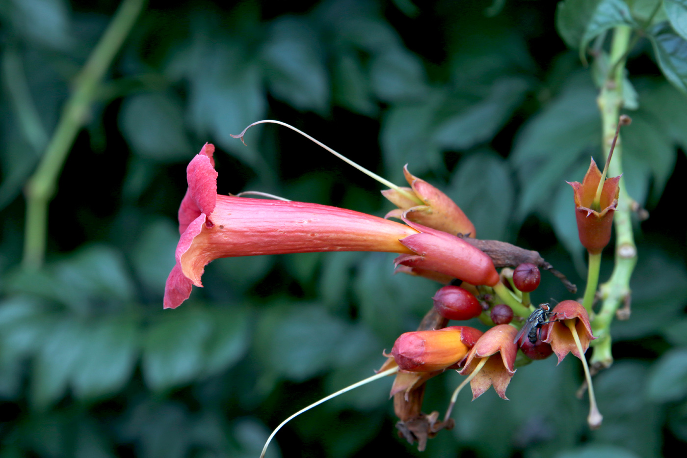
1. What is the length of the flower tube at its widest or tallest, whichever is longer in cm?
7.6 cm.
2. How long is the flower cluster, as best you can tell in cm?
10.2 cm.
